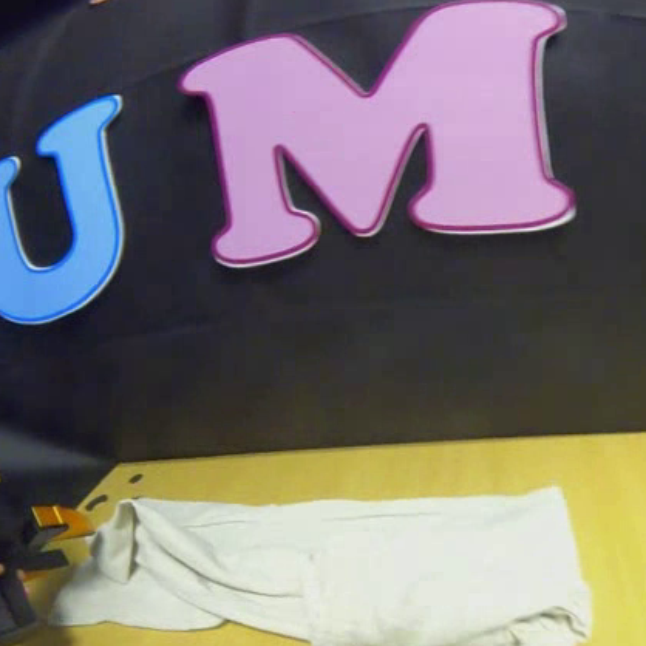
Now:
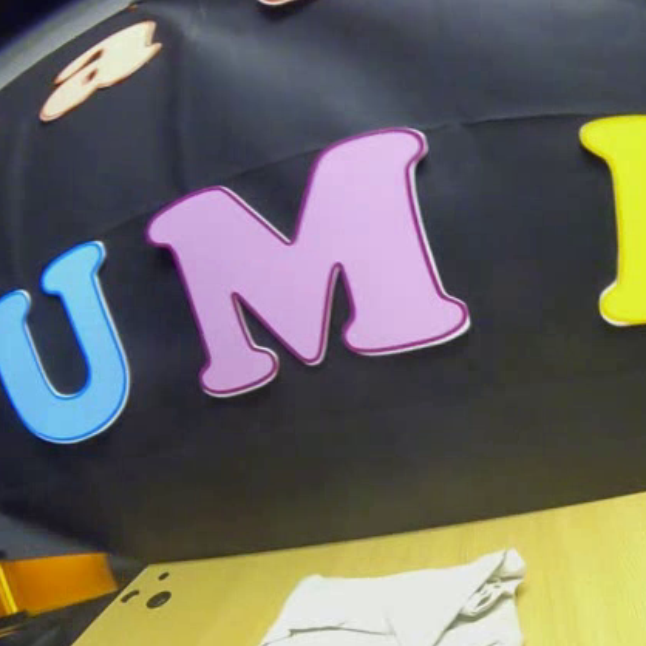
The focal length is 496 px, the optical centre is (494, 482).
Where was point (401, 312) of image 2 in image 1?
[491, 190]
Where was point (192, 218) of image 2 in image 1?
[243, 64]
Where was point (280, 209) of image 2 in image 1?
[361, 62]
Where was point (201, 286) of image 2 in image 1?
[237, 137]
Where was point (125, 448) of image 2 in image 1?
[105, 329]
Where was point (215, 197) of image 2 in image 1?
[279, 43]
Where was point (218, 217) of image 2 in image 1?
[278, 64]
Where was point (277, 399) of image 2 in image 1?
[308, 275]
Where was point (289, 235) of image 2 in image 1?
[367, 87]
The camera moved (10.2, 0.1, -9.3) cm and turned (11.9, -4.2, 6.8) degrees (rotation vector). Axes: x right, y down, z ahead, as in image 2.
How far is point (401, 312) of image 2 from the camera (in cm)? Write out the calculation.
Same point in image 1: (491, 190)
Lens distortion: too large to triangulate
Estimated depth ~ 53.2 cm
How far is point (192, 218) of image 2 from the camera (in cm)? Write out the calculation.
Same point in image 1: (243, 64)
Lens distortion: too large to triangulate
Estimated depth ~ 42.8 cm
